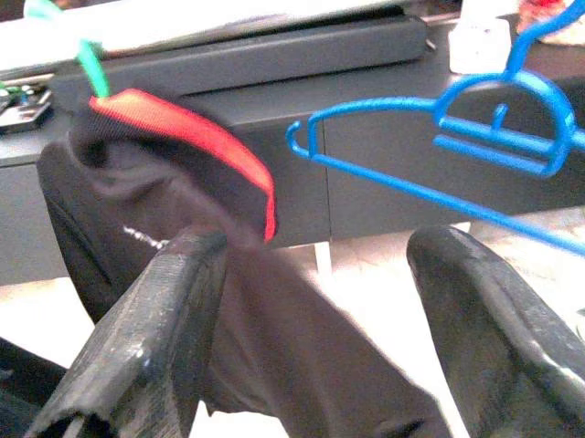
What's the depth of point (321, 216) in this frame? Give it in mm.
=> 755
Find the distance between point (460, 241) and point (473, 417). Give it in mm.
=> 35
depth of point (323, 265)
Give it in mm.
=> 1043
